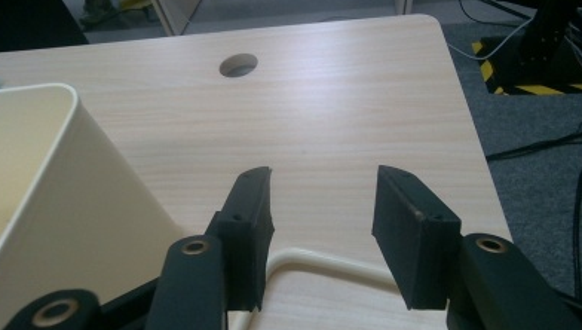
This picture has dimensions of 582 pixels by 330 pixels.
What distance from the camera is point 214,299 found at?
5.4 cm

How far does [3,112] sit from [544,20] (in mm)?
1446

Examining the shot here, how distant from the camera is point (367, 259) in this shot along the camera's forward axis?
0.774 ft

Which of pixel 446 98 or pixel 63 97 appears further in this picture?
pixel 446 98

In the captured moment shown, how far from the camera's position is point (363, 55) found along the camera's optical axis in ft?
1.266

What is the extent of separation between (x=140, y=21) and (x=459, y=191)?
85.84 inches

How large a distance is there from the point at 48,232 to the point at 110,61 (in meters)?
0.403

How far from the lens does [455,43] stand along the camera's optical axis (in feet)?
4.443

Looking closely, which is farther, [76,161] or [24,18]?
[24,18]

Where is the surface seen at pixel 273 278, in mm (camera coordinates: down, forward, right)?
(84, 238, -13)

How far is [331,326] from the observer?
21.2cm

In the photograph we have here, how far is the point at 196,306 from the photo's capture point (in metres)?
0.053

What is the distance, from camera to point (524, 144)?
99.8 cm

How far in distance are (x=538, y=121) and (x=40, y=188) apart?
1302 millimetres

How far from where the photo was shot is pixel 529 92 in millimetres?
1126

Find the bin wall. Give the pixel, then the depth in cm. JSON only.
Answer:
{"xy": [69, 191], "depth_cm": 14.9}

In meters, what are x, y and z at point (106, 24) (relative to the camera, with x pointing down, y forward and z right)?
(-0.869, 2.000, -1.143)

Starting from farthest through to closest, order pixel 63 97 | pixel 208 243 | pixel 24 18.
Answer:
pixel 24 18
pixel 63 97
pixel 208 243
